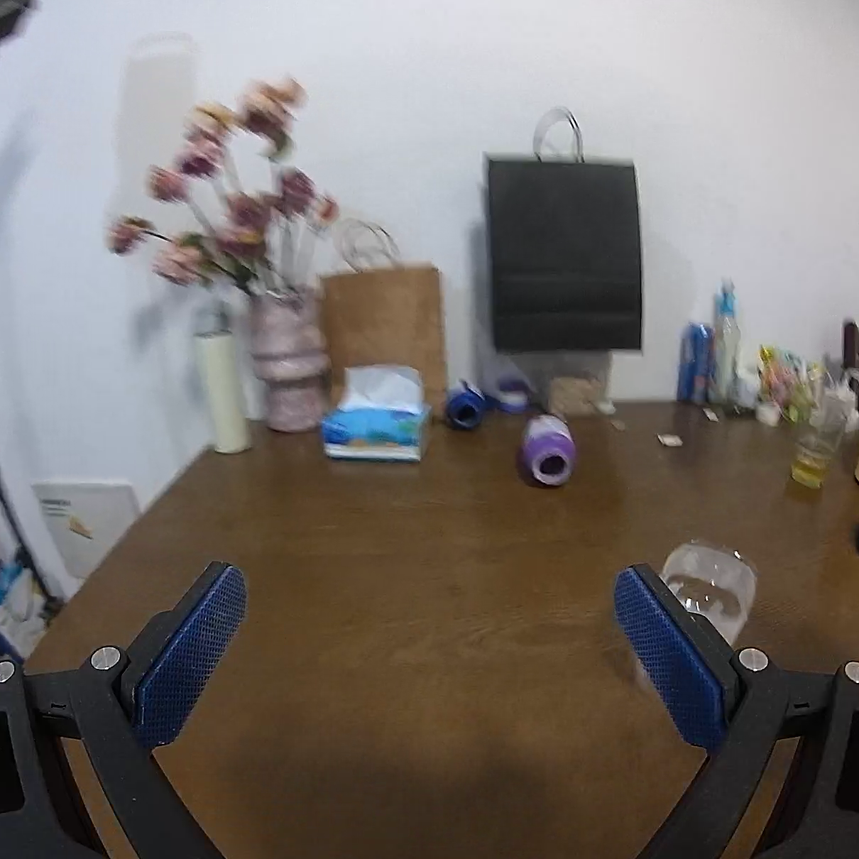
Would taping a card over the left half of the image leave the pink vase mostly uncovered? Return JSON.
Answer: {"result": "no"}
If the robot turned its wrist camera as little as possible so that the pink vase ended up dead centre, would it turn right or left? Return JSON.
Answer: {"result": "left"}
